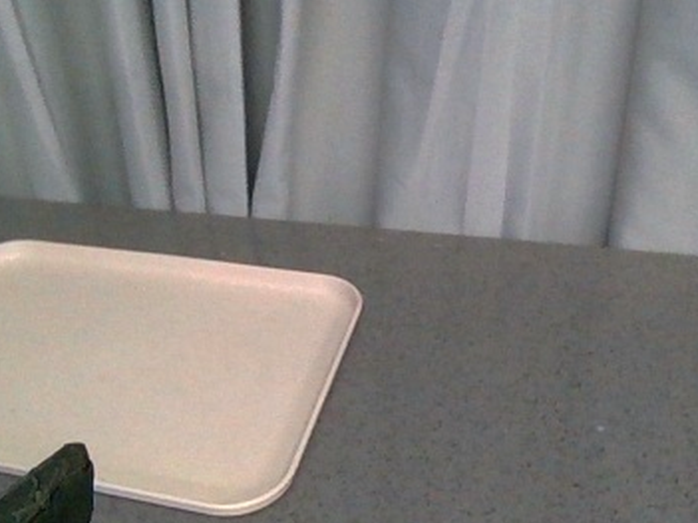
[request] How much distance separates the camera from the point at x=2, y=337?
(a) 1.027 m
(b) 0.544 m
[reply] (b)
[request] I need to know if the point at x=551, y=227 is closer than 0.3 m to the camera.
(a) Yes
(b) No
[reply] (b)
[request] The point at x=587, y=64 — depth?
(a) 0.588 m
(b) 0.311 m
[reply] (a)
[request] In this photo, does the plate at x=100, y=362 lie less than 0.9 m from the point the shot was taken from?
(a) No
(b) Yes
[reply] (b)
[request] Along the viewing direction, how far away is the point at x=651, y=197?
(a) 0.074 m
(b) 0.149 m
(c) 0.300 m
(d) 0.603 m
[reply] (d)
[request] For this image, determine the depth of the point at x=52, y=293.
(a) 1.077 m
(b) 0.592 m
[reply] (b)
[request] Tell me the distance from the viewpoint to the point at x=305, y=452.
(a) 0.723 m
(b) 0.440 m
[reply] (b)
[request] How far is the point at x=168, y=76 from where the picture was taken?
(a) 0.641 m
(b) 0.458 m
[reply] (a)
